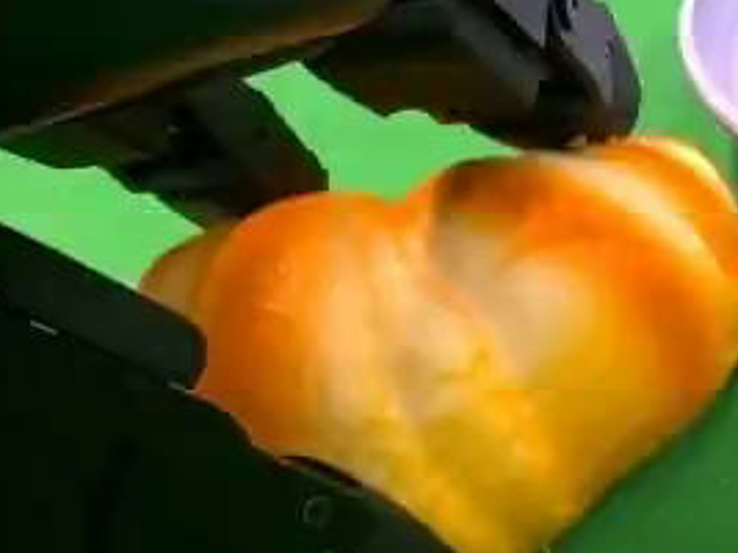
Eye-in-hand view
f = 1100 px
How far off is pixel 247,194 from whoever took this picture? I need it in mm. Number only. -> 167
Where in the image do you see the bread, and how far from the camera (in mm)? -> 476,330, 139 mm
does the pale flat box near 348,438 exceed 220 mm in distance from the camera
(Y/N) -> no pale flat box in view
